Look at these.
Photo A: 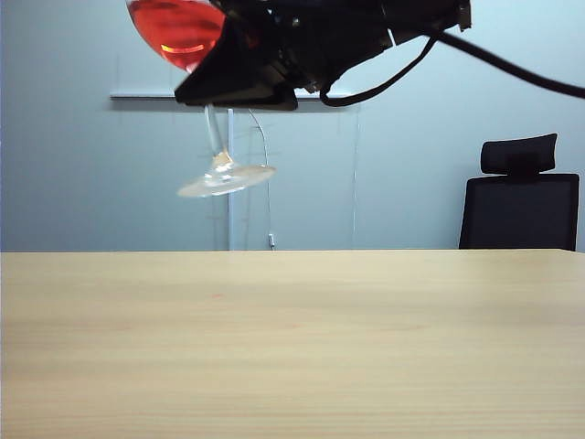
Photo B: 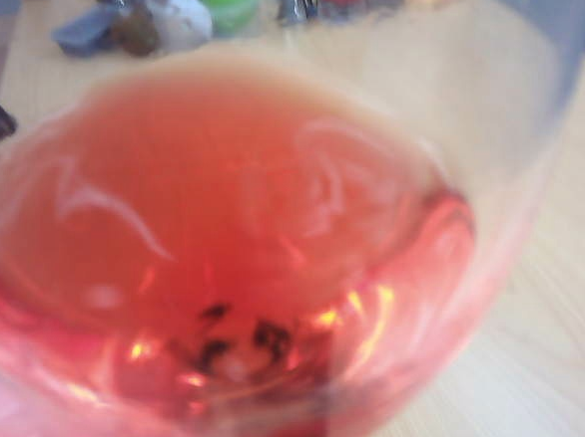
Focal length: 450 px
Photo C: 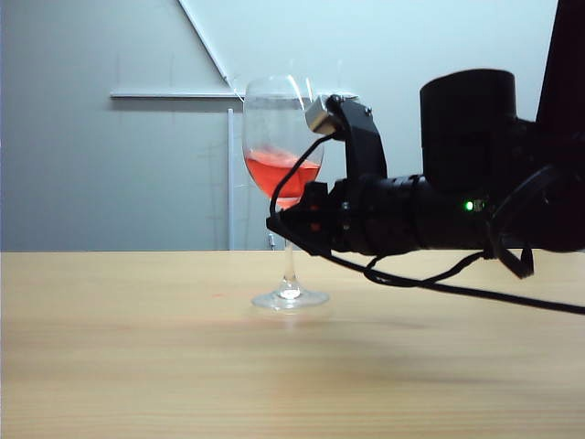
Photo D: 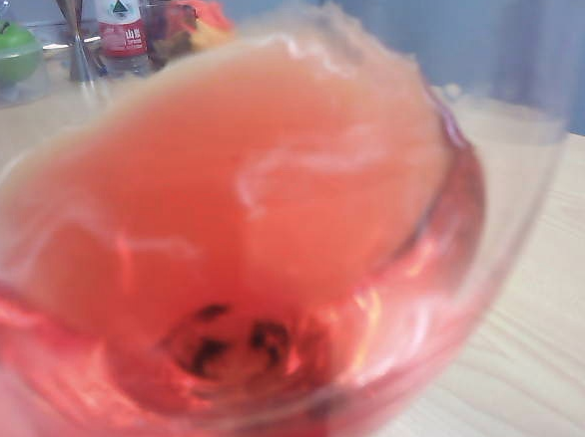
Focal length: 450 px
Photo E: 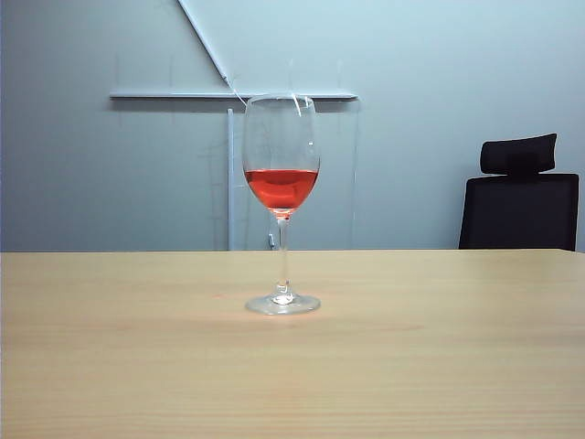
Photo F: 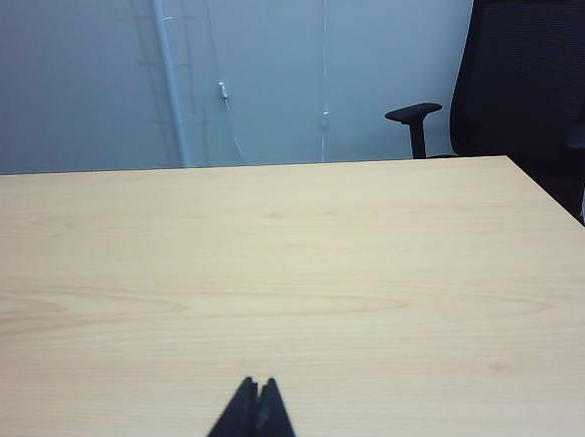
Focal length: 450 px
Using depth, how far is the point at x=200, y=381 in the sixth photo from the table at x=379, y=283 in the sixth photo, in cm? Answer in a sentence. Between the point at x=200, y=381 in the sixth photo and the table at x=379, y=283 in the sixth photo, the distance is 18.5 centimeters.
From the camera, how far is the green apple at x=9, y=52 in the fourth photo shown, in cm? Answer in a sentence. The distance between the camera and the green apple at x=9, y=52 in the fourth photo shown comes out to 62.4 centimeters.
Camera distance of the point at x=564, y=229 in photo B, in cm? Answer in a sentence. The distance from the camera to the point at x=564, y=229 in photo B is 39.5 centimeters.
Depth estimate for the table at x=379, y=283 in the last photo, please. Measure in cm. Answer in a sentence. The camera is separated from the table at x=379, y=283 in the last photo by 42.5 centimeters.
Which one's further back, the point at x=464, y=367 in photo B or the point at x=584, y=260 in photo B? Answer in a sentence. In terms of distance to the camera, between the point at x=464, y=367 in photo B and the point at x=584, y=260 in photo B the larger belongs to the point at x=584, y=260 in photo B.
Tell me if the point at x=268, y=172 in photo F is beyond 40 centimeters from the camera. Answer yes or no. yes
